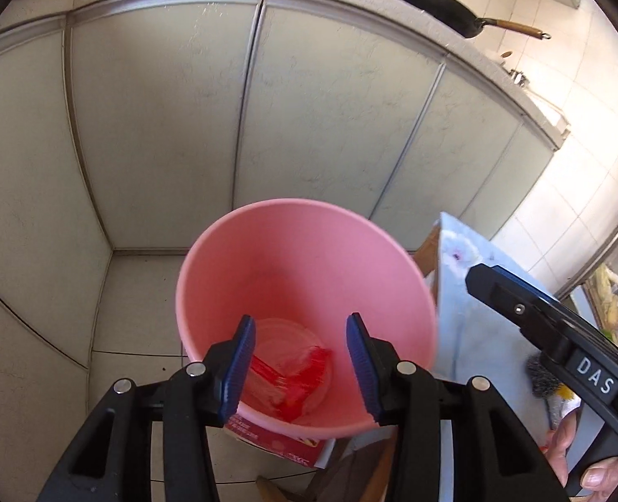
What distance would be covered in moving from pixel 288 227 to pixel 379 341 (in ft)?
0.66

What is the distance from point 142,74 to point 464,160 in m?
0.82

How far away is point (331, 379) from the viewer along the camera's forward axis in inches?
12.72

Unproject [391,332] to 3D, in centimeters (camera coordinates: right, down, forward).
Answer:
(8.7, 8.6, 25.3)

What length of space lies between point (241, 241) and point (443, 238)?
243 millimetres

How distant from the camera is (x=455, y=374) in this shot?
0.608ft

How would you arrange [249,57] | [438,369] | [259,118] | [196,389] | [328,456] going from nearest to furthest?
[196,389] → [438,369] → [328,456] → [249,57] → [259,118]

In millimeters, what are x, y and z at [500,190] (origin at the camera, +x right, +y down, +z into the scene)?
(727, -234, 759)

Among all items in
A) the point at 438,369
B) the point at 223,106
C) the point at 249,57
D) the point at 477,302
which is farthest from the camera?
the point at 223,106

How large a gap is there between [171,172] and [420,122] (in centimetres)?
58.4

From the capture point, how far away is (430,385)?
0.07m

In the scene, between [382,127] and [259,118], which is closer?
[259,118]

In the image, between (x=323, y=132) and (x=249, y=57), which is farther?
(x=323, y=132)

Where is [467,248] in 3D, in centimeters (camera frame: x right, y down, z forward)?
(21.5, -0.5, 30.1)

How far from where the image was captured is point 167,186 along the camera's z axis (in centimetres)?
51.5

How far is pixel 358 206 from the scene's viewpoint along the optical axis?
70.2 centimetres

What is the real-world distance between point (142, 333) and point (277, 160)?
551 mm

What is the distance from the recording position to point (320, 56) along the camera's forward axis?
1.226 ft

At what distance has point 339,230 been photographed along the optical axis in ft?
0.92

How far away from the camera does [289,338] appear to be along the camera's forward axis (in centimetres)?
38.4

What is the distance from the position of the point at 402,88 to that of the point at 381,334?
1.608ft

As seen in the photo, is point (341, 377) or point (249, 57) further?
point (249, 57)

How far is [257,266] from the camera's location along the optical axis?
300mm
